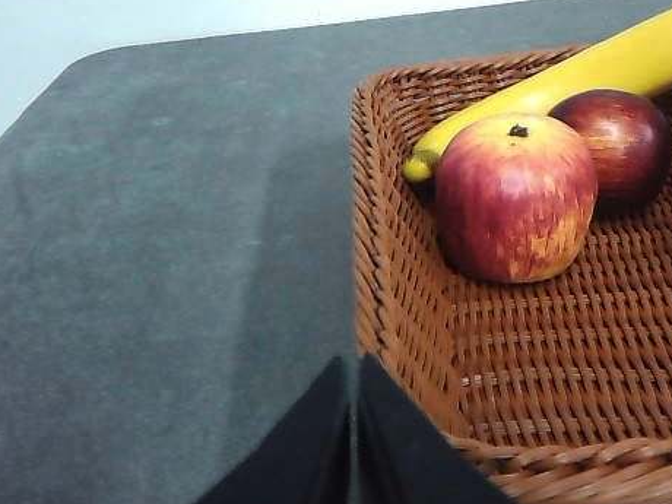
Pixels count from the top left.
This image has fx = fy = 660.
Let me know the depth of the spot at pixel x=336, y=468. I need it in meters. 0.099 m.
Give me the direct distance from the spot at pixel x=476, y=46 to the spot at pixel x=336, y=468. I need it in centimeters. Best guess: 55.7 cm.
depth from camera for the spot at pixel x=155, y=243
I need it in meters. Maybe 0.382 m.
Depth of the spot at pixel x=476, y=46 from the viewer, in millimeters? That's 594 mm.
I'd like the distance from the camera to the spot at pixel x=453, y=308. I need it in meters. It's roughly 0.293 m from the lens.
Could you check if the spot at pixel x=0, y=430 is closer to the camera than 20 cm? Nope
